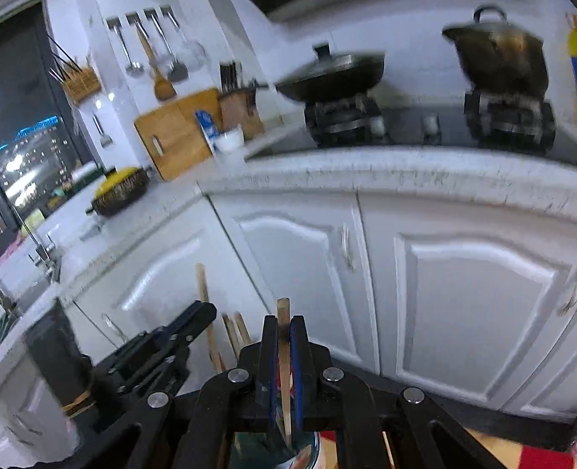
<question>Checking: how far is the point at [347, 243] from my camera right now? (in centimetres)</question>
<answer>48.5</answer>
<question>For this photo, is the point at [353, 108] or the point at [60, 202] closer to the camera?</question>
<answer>point at [353, 108]</answer>
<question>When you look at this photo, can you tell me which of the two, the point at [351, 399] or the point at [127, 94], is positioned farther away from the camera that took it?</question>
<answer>point at [127, 94]</answer>
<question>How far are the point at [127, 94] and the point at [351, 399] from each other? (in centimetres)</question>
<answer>108.8</answer>
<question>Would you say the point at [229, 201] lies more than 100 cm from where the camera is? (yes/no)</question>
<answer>No</answer>
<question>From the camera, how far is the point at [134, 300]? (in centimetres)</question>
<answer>56.5</answer>
